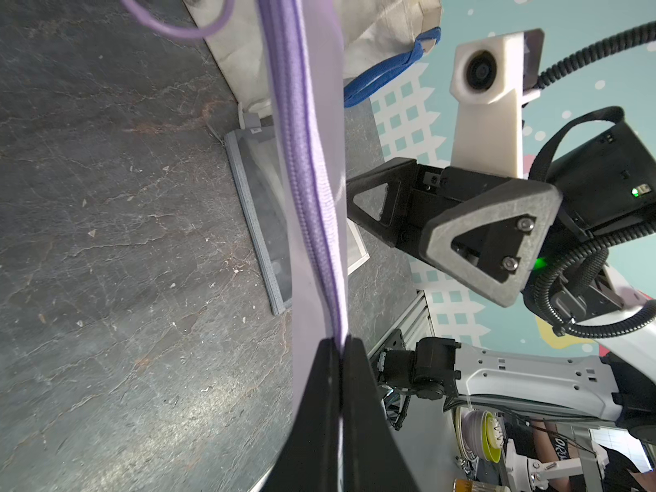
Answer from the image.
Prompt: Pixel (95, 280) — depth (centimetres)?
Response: 23.3 cm

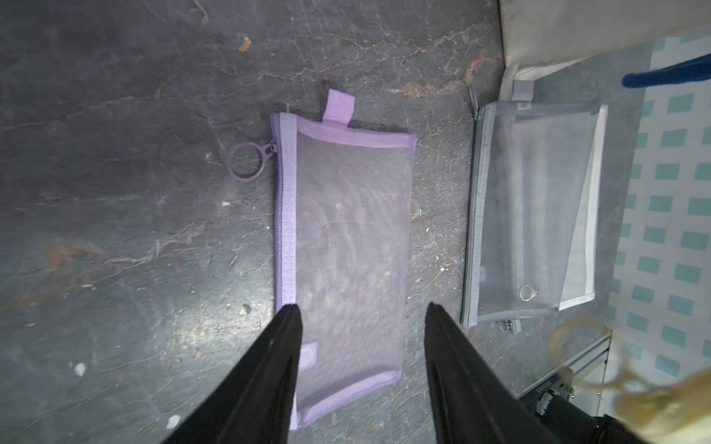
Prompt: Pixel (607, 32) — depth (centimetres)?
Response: 20.7 cm

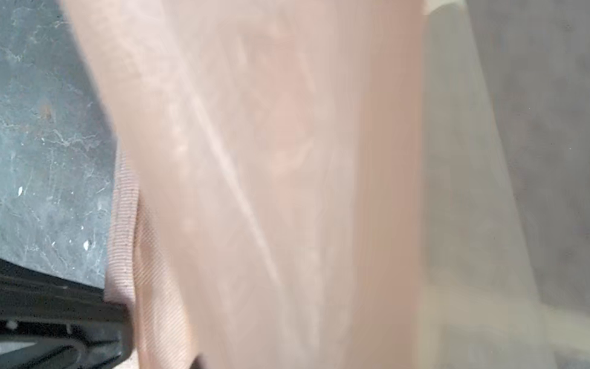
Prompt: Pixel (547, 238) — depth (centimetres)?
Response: 14.0 cm

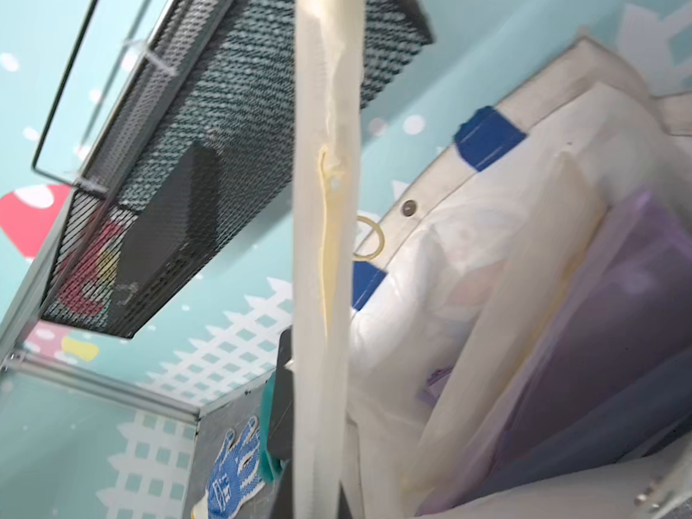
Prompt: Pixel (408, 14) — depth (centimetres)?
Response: 17.9 cm

